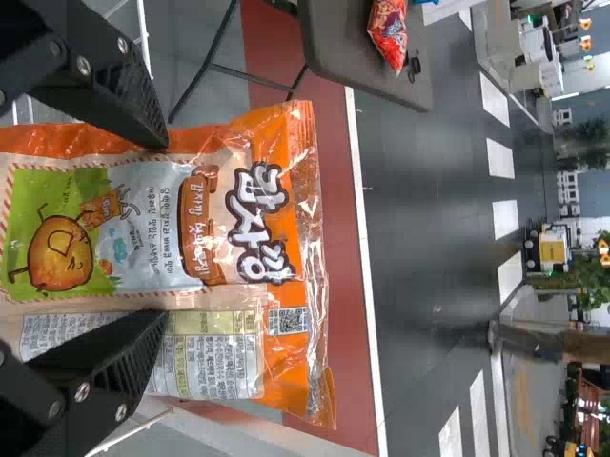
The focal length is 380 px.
further back: the point at (x=434, y=183) or the point at (x=475, y=90) = point at (x=475, y=90)
depth reading for the point at (x=322, y=156) (metres) = 2.2
farther-by the point at (x=511, y=80) vs the point at (x=458, y=179) (metres) = 2.2
